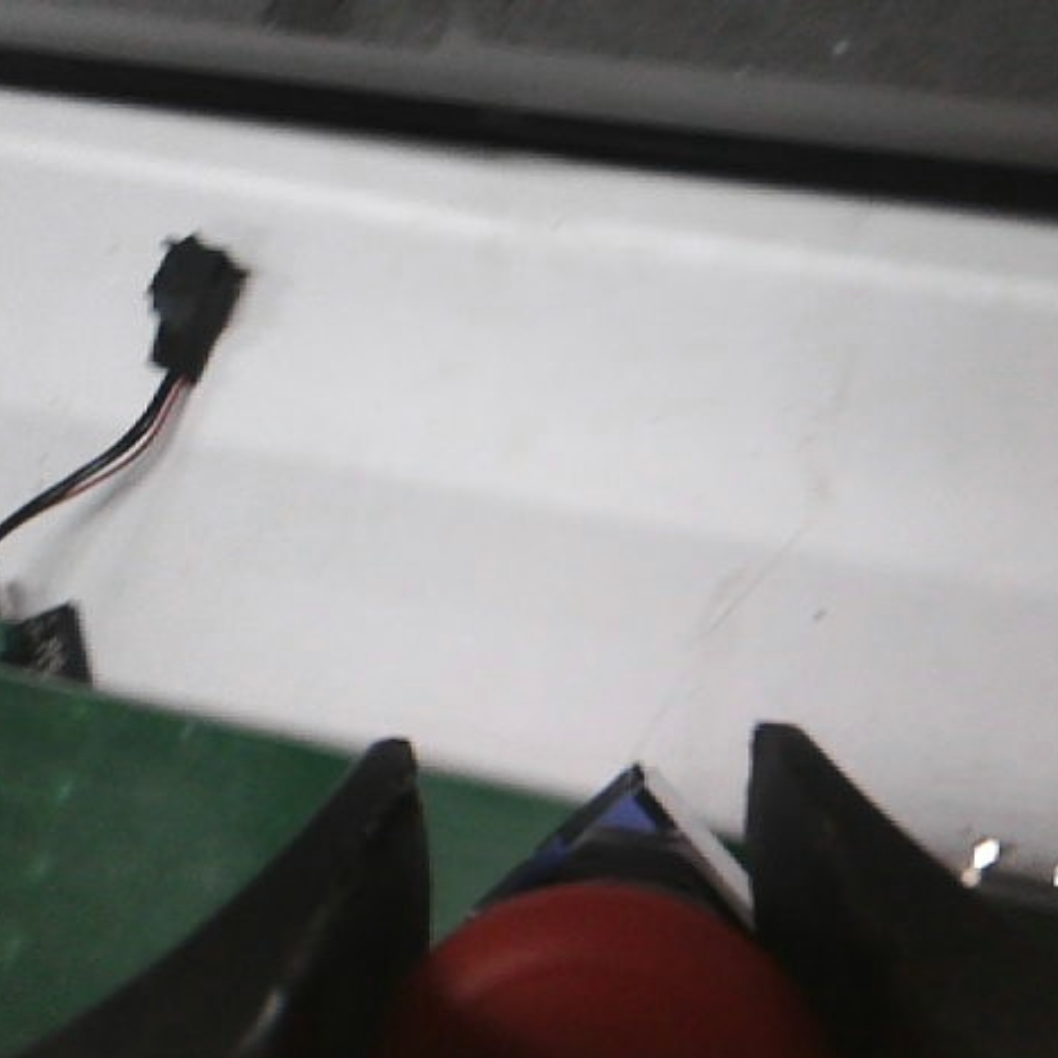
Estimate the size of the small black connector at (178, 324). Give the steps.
Physical span ≈ 3.7 cm
Edges: (160, 366), (212, 250)
Span in the image = √((212 − 160)² + (366 − 250)²) = 127 px
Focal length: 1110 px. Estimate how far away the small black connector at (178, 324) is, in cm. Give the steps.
Depth = focal length × physical span ÷ span in the image = 1110 × 3.7 ÷ 127 = 32.3 cm
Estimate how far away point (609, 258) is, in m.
0.319
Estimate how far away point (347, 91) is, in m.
0.343
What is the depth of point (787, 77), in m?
0.262
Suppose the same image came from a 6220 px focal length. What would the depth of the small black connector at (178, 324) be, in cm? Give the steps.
Depth = focal length × physical span ÷ span in the image = 6220 × 3.7 ÷ 127 = 181.2 cm
